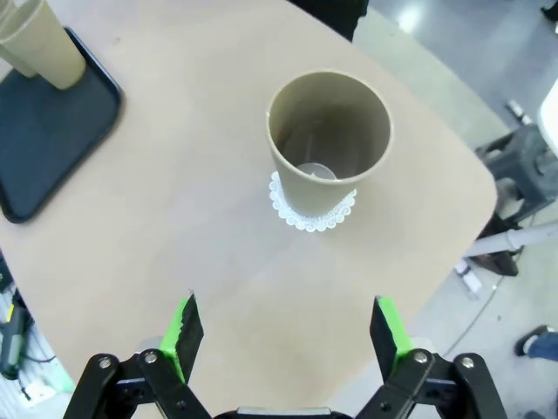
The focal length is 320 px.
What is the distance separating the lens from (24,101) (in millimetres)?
396

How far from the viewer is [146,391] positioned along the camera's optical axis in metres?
0.091

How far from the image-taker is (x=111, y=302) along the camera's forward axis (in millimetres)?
336

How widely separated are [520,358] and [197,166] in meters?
1.675

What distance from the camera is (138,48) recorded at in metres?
0.405

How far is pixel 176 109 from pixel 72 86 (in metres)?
0.205

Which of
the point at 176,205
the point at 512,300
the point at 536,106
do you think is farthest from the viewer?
the point at 536,106

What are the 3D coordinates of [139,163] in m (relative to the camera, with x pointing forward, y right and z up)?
(0.367, -0.176, 0.070)

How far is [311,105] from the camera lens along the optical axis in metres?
0.245

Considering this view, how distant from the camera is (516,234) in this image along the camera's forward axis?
0.772 meters

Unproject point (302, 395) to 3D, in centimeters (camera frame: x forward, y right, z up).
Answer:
(31.5, 2.4, -19.7)

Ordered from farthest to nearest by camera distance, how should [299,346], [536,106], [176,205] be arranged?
1. [536,106]
2. [176,205]
3. [299,346]

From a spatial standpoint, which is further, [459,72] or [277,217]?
[459,72]

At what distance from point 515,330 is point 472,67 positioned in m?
1.412

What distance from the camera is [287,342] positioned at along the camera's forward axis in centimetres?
32.7

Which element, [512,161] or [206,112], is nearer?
[206,112]

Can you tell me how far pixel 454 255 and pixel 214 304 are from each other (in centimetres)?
28.9

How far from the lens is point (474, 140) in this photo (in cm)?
131.2

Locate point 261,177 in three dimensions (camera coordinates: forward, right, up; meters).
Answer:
(0.361, -0.022, 0.048)

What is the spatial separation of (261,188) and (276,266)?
8.9 cm

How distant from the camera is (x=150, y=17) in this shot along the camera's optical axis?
420 mm

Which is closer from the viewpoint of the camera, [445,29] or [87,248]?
[87,248]

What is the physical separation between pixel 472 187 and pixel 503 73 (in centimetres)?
172.0
